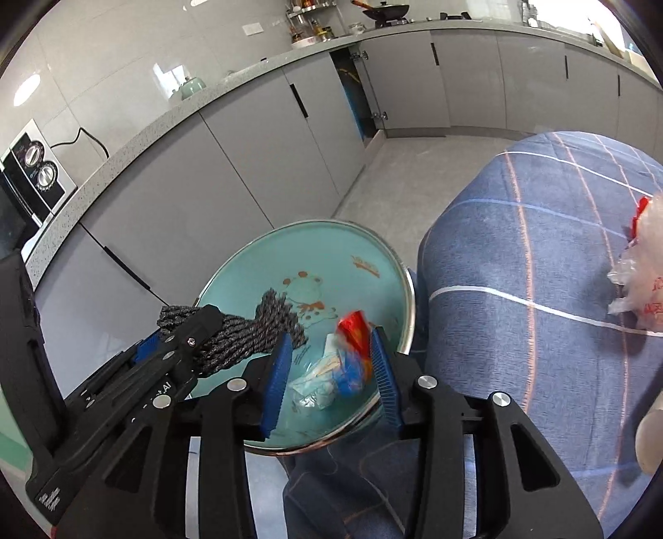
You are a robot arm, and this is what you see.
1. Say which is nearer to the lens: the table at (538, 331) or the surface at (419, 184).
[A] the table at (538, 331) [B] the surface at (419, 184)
A
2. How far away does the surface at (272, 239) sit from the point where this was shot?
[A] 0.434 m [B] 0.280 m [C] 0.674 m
B
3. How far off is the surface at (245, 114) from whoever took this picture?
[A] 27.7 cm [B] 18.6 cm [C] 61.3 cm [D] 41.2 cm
C
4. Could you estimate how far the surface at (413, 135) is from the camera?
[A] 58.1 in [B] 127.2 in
A
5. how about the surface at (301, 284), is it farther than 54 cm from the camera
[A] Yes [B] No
B
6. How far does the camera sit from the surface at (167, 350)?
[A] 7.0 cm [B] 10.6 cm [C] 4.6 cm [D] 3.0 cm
B
